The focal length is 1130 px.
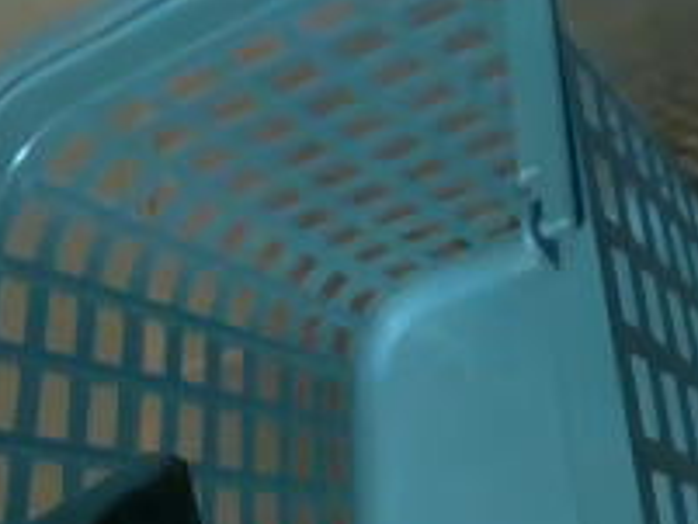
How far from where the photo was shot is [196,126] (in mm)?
509

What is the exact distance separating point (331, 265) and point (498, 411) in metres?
0.12

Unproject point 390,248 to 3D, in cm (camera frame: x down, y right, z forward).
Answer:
(-0.8, 2.4, 60.8)

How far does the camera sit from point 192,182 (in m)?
0.55

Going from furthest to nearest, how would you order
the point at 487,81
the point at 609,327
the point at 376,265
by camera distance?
the point at 376,265
the point at 487,81
the point at 609,327

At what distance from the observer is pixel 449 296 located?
2.073 feet

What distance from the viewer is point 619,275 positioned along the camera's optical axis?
0.32 m

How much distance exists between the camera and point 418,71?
0.47 meters

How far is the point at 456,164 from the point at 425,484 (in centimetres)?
17.8

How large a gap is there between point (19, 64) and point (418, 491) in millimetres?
290

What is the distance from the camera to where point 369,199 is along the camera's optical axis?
0.56 meters

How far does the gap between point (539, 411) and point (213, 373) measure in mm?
159

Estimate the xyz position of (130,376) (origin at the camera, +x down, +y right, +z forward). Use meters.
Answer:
(0.049, -0.091, 0.547)

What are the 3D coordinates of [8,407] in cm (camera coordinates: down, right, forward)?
(5.5, -12.8, 50.2)

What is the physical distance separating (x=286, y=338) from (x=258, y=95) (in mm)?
171

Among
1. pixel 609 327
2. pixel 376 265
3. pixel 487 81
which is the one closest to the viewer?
pixel 609 327

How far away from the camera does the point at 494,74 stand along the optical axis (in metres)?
0.47

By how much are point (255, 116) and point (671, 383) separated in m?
0.23

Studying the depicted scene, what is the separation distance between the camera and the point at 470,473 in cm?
59.8

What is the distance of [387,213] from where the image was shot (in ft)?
1.90

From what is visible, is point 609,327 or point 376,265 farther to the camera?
point 376,265

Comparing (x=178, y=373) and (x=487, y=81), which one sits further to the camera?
(x=178, y=373)
